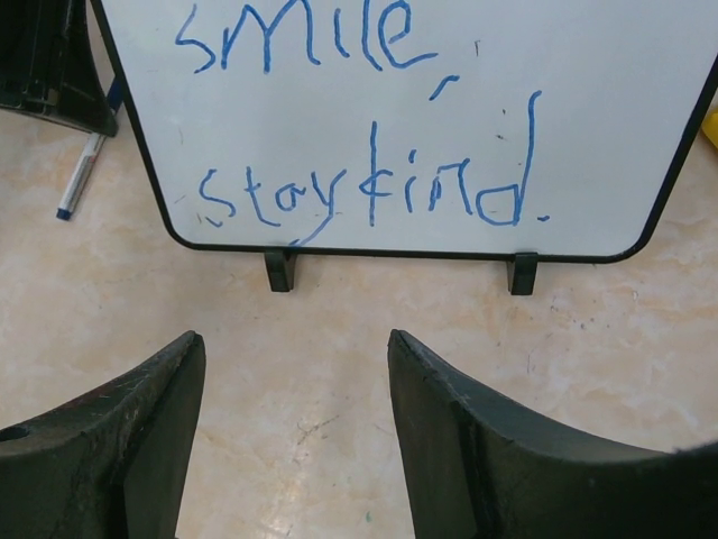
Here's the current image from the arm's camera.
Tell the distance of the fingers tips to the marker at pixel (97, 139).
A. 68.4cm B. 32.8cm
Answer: B. 32.8cm
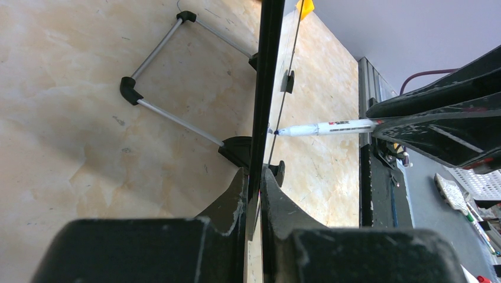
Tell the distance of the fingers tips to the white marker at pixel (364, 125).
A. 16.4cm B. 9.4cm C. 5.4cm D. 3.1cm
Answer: B. 9.4cm
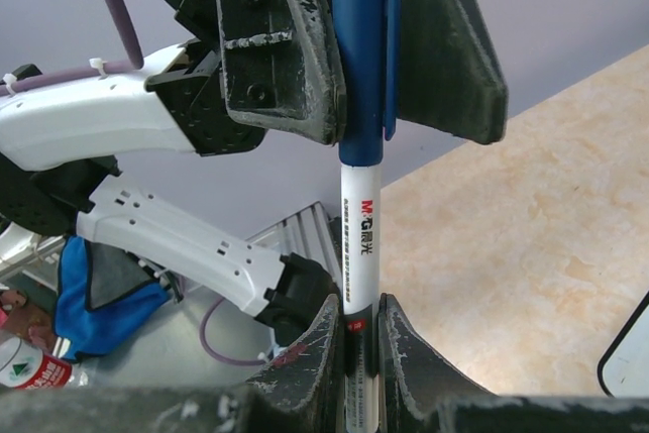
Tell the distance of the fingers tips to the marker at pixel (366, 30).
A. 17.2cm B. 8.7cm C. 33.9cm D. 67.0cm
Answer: B. 8.7cm
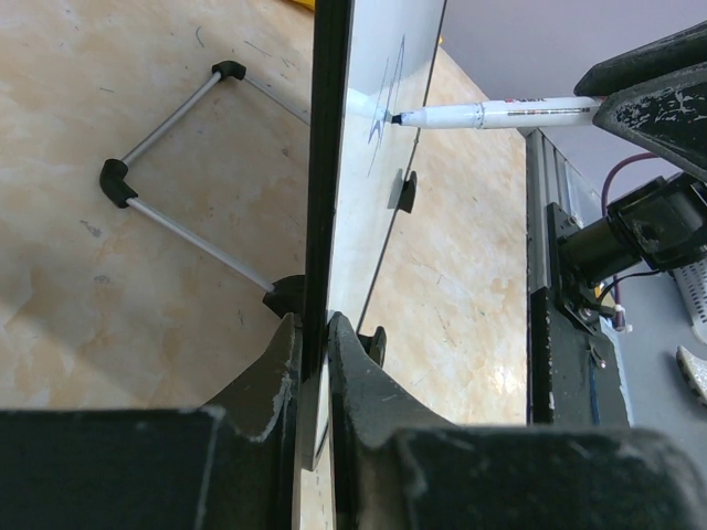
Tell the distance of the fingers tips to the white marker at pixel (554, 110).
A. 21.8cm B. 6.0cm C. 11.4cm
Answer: C. 11.4cm
